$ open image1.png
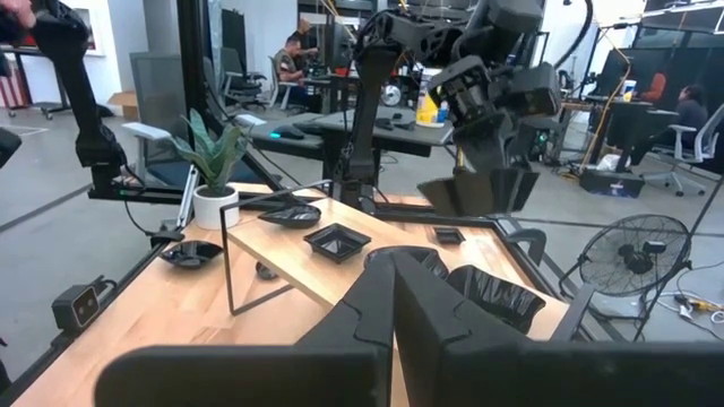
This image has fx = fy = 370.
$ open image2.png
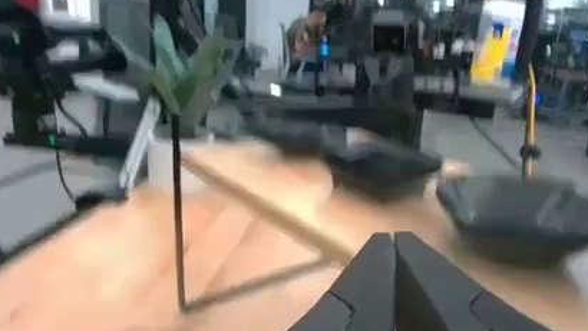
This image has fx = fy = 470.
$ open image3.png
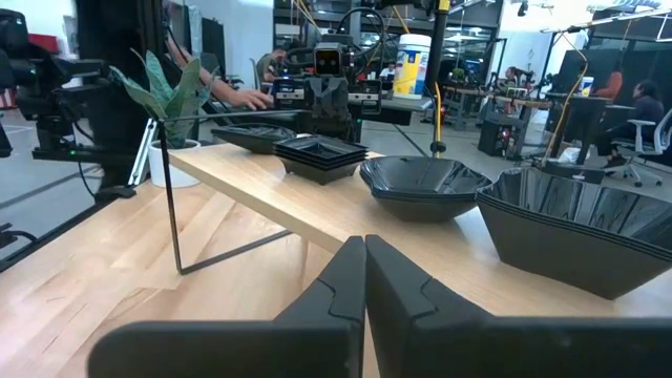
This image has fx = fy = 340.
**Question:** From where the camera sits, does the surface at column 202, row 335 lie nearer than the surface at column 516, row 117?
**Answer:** Yes

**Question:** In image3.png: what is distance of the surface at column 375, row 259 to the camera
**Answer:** 0.09 m

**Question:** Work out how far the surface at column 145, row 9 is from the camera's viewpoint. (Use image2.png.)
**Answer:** 1.98 m

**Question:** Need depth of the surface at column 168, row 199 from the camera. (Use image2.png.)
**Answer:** 0.66 m

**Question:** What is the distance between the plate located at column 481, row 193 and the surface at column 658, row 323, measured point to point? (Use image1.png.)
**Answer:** 2.30 m

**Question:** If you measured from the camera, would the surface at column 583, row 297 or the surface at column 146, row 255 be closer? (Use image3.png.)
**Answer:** The surface at column 583, row 297

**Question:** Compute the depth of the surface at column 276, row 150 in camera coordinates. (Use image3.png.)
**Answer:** 0.30 m

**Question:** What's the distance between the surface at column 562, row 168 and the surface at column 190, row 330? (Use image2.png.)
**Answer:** 4.39 m

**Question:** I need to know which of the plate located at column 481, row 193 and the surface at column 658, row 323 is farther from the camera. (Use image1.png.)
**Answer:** The surface at column 658, row 323

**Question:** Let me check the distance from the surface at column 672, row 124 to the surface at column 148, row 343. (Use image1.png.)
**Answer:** 4.52 m

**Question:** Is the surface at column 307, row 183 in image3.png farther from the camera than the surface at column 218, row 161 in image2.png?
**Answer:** No

